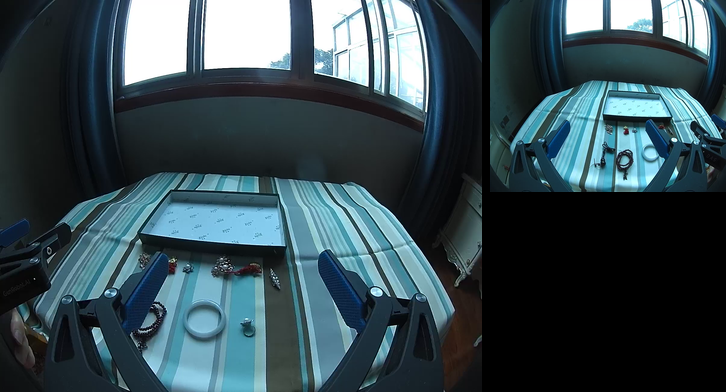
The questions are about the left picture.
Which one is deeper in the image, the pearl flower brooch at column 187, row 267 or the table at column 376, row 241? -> table
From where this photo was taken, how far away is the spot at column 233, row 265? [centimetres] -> 33.9
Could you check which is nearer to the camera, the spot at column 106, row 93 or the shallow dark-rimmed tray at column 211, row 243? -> shallow dark-rimmed tray at column 211, row 243
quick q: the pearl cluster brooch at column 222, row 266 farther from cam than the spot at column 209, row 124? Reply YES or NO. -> NO.
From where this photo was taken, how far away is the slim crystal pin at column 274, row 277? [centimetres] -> 31.1
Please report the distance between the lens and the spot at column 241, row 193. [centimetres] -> 53.1
